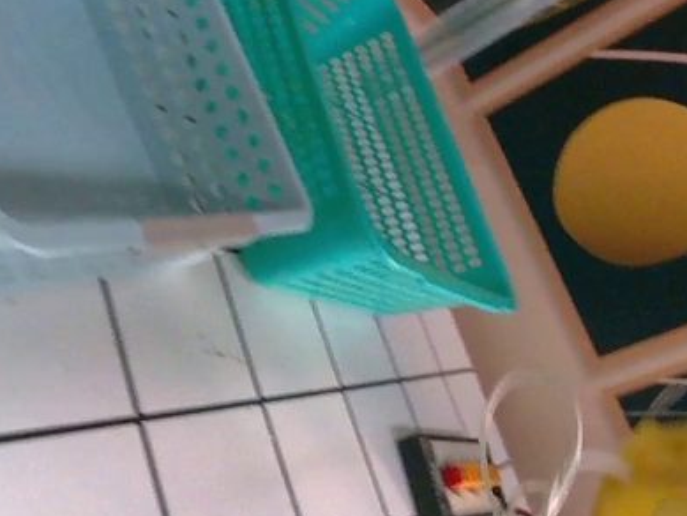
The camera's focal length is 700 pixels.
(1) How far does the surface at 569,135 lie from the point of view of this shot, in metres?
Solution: 0.801 metres
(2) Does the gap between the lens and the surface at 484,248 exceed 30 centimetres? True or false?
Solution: true
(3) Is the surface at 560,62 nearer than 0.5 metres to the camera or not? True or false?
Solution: false
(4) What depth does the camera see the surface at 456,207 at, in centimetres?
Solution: 61.2 centimetres
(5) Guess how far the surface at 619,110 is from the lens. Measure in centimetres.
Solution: 78.0 centimetres
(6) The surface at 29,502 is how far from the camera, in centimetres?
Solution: 25.1 centimetres
